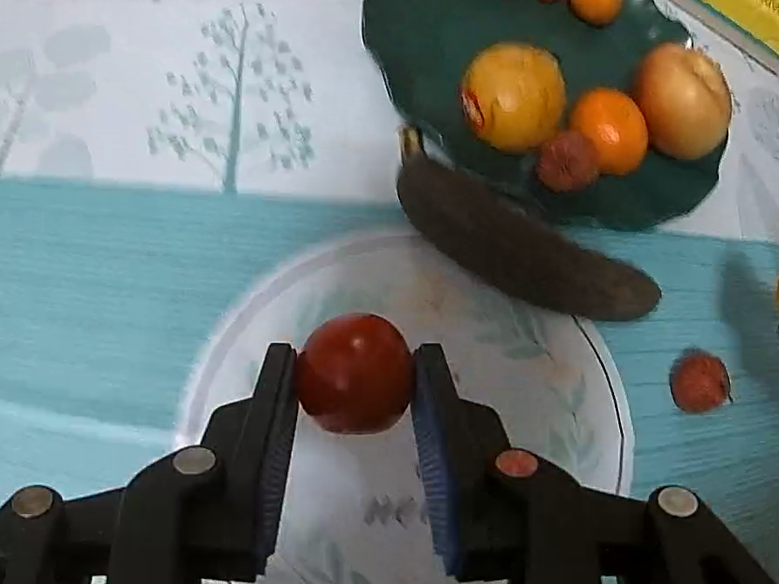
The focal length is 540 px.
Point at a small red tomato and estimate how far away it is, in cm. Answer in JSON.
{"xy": [355, 360], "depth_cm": 11.0}
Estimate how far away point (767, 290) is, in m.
0.262
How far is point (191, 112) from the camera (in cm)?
26.5
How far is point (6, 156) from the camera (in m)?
0.242
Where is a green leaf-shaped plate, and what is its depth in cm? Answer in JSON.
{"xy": [428, 14], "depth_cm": 30.1}
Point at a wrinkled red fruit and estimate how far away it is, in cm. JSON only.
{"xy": [699, 384], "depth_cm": 21.2}
